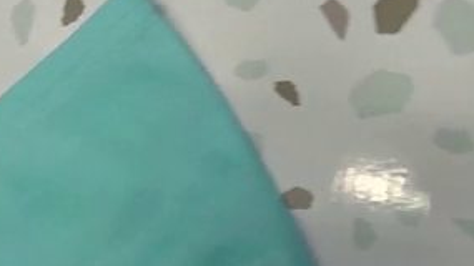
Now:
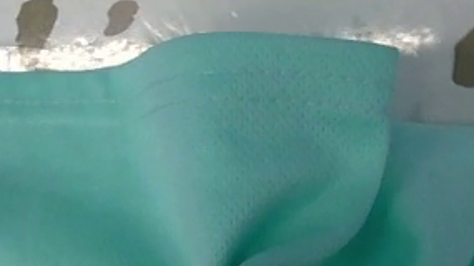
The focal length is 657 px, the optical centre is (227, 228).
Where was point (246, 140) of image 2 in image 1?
out of view
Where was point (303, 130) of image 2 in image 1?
out of view
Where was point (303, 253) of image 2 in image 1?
out of view
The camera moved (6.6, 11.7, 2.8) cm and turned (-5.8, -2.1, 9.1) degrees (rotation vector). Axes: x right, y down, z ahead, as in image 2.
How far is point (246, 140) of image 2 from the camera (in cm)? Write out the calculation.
Match in image 1: out of view, so can't triangulate
Depth: about 14.8 cm
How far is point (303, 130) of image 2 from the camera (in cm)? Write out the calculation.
Match in image 1: out of view, so can't triangulate
Depth: about 14.7 cm
